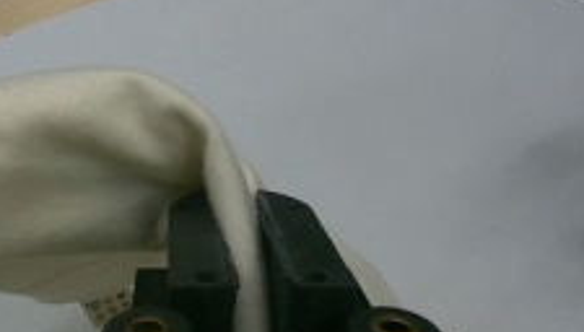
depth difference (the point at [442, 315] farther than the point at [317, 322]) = 0.198 m
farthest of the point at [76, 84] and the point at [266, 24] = the point at [266, 24]
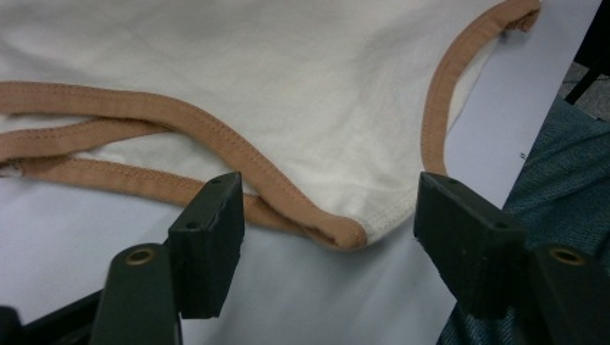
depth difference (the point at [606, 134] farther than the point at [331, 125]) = 0.094 m
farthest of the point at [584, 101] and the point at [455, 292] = the point at [584, 101]
